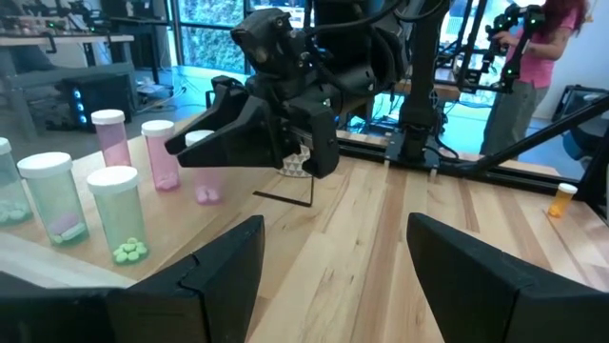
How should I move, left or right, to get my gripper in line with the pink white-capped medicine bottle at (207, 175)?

Left

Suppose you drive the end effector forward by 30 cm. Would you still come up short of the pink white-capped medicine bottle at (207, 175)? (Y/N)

N

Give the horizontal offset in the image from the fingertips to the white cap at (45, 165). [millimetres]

174 mm left

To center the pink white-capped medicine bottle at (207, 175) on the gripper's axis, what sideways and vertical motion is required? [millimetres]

98 mm left, then 38 mm down

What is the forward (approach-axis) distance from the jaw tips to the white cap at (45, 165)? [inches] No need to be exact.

About 3 in

